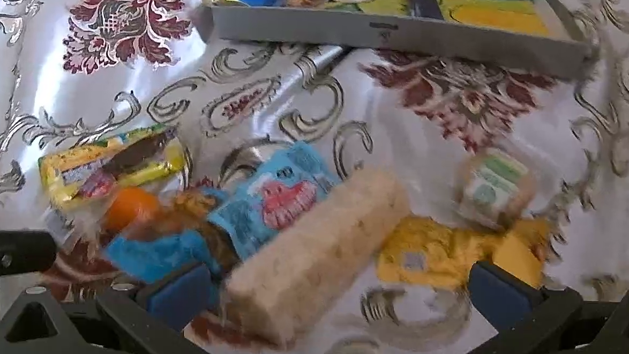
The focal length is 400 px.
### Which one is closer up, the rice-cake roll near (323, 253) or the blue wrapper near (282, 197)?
the rice-cake roll

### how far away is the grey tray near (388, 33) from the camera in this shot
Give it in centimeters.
32.7 centimeters

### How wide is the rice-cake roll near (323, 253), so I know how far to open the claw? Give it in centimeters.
4.3 centimeters

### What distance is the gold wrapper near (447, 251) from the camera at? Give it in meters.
0.223 meters

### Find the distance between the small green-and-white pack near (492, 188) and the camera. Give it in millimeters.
234 millimeters

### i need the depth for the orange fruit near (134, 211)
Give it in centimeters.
22.2 centimeters

